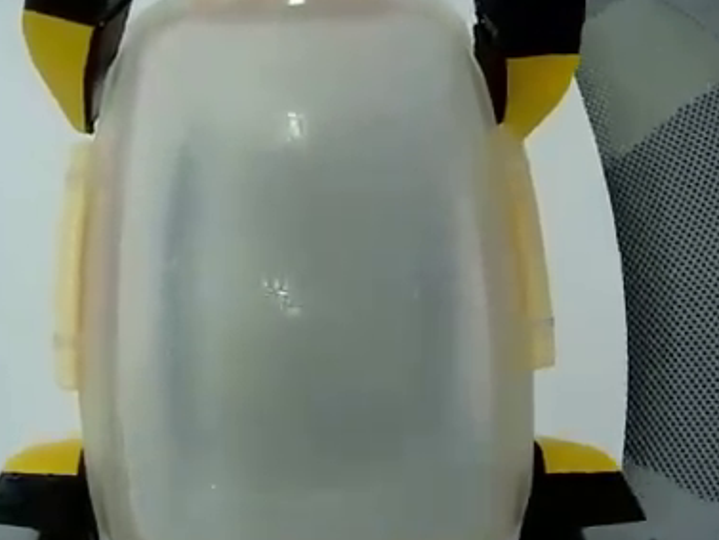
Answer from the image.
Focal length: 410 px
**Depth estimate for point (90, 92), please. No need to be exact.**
9 cm

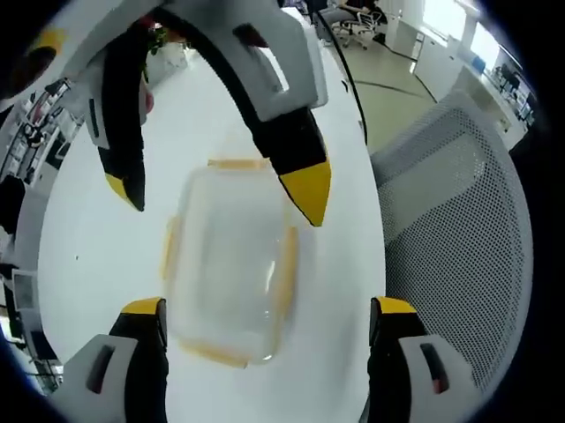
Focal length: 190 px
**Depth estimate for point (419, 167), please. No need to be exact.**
18 cm

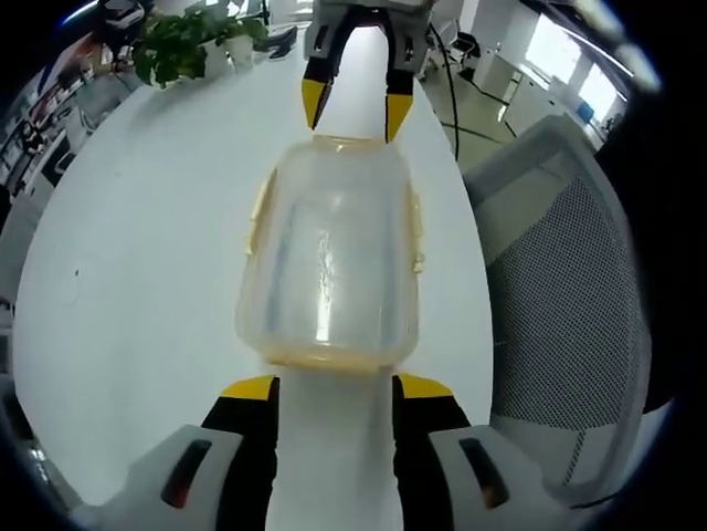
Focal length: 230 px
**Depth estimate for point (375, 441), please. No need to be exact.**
16 cm

